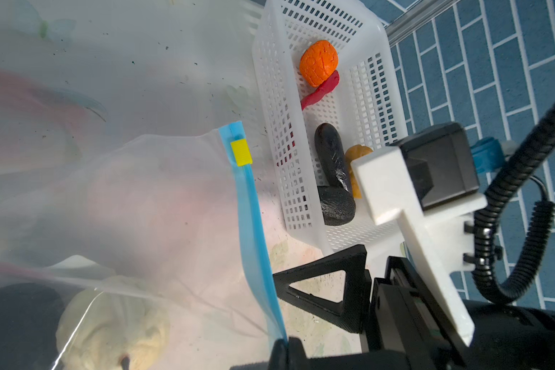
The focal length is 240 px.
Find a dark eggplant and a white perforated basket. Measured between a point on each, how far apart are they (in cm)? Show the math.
Dark eggplant: pixel (337, 200), depth ≈ 34.0 cm
White perforated basket: pixel (313, 12), depth ≈ 34.2 cm
Gap in the image plane ≈ 25.3 cm
Depth gap = 34.2 − 34.0 = 0.2 cm
Distance = √(gap in the image plane² + depth gap²) = √(25.3² + 0.2²) = 25.3 cm
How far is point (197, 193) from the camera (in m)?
0.287
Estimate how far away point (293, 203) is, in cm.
31.5
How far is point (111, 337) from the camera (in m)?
0.216
